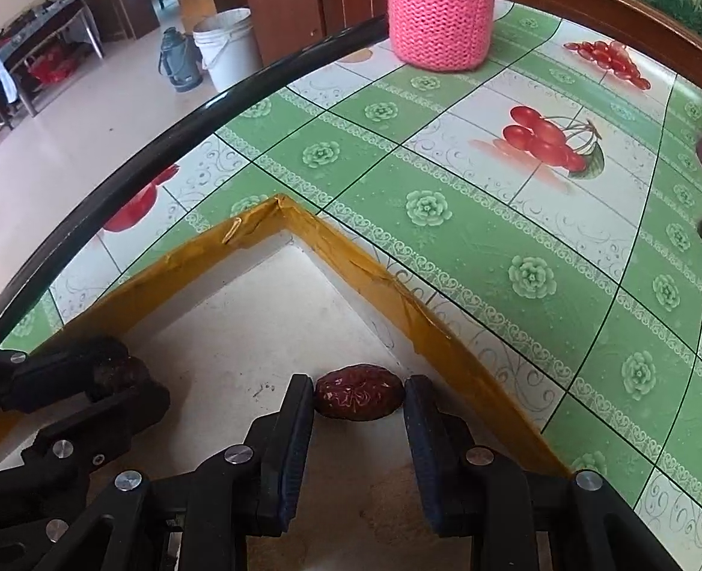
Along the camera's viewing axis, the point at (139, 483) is 63 millimetres out.
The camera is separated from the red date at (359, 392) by 114 millimetres.
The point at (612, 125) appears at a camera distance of 199 millimetres.
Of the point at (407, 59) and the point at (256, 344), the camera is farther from the point at (407, 59).
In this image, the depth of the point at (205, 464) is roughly 72 millimetres.
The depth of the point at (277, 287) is 151 millimetres.
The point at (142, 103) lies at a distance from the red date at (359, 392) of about 2219 millimetres.
